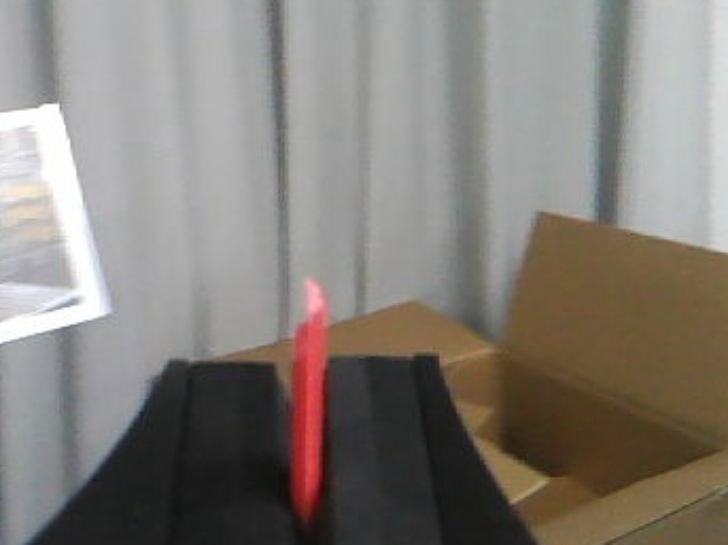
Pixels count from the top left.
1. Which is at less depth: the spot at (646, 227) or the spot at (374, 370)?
The spot at (374, 370)
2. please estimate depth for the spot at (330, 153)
1.59 m
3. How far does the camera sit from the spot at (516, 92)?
1.63 m
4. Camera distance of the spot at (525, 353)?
1.55 m
